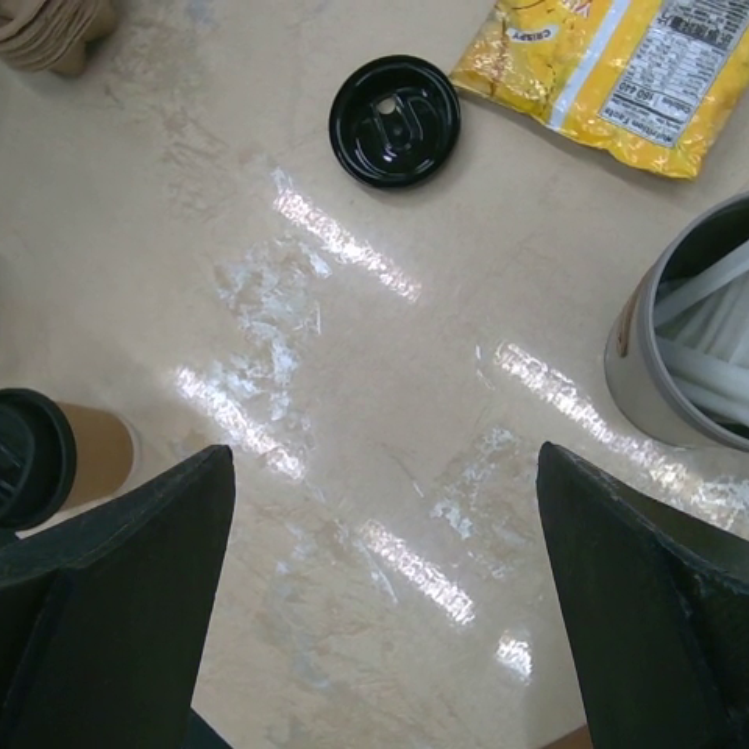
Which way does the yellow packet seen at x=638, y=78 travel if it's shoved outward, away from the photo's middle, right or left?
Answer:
Right.
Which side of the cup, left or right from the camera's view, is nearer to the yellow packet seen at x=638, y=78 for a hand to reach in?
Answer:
Right.
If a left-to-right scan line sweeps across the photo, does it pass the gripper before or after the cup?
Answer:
After.
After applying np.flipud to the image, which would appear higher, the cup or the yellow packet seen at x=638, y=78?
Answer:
The cup.
